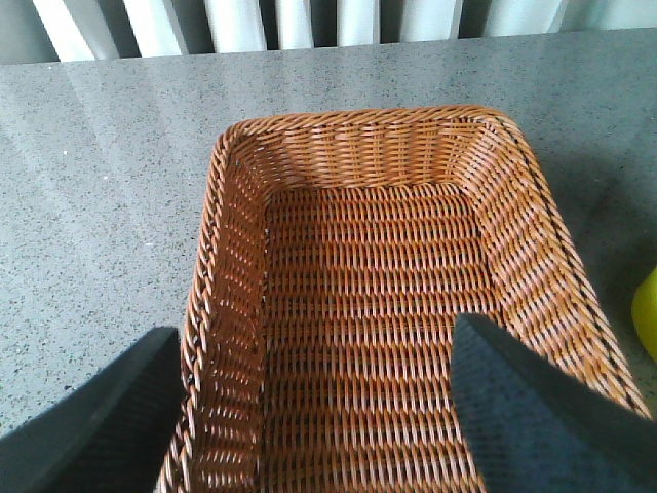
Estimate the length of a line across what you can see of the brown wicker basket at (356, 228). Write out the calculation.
True span ≈ 24.4 cm
Edge pixels: (190, 299), (595, 298)
Apparent span = √((595 - 190)² + (299 - 298)²) = 405 px
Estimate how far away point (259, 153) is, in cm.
42.7
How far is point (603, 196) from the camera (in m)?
0.445
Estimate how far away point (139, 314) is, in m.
0.380
